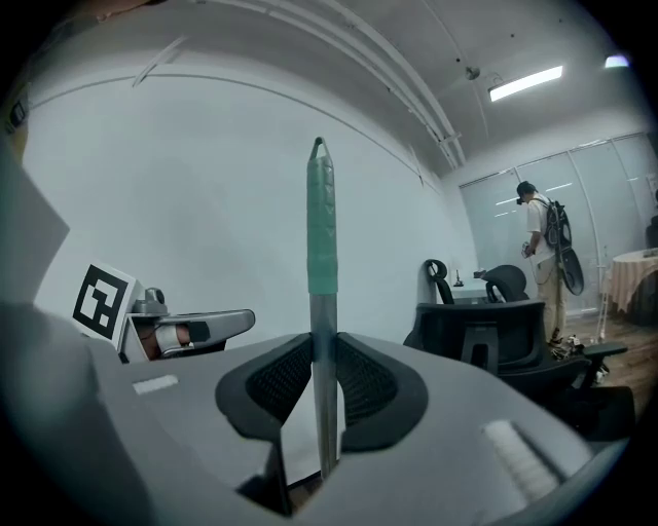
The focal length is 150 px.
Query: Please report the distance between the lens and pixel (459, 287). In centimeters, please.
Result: The camera is 142.0 centimeters from pixel (459, 287).
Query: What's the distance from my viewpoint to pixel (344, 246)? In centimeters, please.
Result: About 69.6 centimeters.
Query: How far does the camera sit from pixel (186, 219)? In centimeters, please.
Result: It's roughly 37.2 centimeters from the lens.
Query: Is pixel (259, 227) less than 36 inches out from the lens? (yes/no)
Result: Yes
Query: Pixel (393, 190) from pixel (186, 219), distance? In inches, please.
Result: That's roughly 47.5 inches.
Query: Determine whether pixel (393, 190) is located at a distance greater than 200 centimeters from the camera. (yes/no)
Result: No
